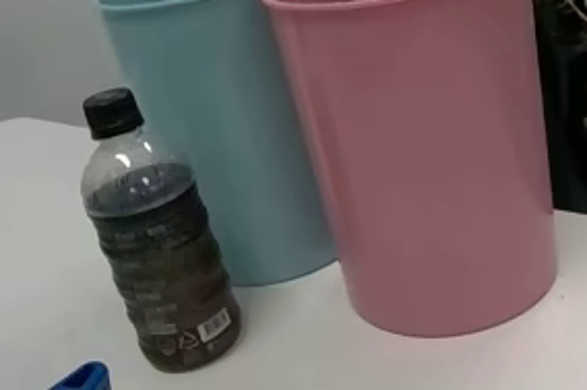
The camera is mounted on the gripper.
The overall length of the bottle works out to 18.6 cm.
Side to side, the width of the bottle is about 6.8 cm.
